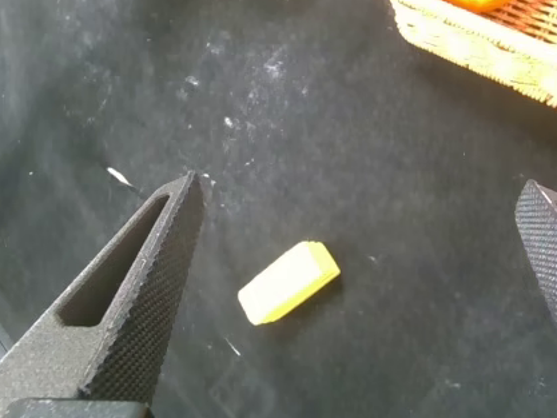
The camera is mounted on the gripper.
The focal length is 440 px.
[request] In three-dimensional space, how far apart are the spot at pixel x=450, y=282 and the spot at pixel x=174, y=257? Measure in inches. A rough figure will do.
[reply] 8 inches
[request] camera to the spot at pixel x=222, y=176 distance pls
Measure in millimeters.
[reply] 377 millimeters
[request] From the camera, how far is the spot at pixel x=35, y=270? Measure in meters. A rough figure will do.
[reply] 0.49 meters
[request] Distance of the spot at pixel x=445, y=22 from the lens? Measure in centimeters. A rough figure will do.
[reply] 23 centimeters
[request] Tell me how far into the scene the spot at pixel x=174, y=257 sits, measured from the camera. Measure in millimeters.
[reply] 107 millimeters
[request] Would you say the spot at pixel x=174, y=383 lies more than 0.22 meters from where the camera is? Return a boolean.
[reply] True
